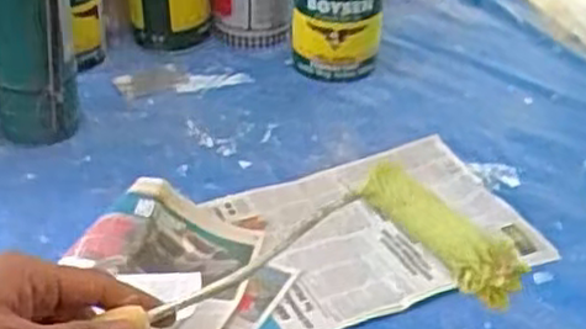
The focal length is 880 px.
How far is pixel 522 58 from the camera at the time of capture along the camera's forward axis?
1684 mm

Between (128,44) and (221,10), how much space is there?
0.685 feet

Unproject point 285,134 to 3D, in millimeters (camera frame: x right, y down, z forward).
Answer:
(-14, -49, 1497)

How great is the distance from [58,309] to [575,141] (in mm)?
1243

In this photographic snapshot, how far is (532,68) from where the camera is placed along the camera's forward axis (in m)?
1.669

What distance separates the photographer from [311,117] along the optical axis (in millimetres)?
1548

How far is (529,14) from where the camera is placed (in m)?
1.861

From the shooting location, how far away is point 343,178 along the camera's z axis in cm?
135.7

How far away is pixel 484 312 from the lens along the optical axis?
115.5 centimetres

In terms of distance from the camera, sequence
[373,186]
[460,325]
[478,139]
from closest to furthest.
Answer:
[373,186]
[460,325]
[478,139]

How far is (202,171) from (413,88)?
0.446 m

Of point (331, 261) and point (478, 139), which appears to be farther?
point (478, 139)

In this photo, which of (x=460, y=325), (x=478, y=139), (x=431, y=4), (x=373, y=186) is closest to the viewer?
(x=373, y=186)

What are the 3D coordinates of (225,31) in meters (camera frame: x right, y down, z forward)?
(-0.136, -0.263, 1.756)

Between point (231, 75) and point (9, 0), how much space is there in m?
0.523

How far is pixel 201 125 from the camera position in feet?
4.993

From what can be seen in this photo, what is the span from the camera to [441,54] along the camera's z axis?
1787 mm

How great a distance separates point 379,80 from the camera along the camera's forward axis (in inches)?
65.74

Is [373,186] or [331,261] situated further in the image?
[331,261]

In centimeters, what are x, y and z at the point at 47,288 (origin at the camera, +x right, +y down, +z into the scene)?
(-12.3, 6.2, 42.7)

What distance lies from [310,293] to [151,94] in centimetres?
57.8

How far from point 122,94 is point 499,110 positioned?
2.159 ft

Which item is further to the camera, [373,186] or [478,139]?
[478,139]
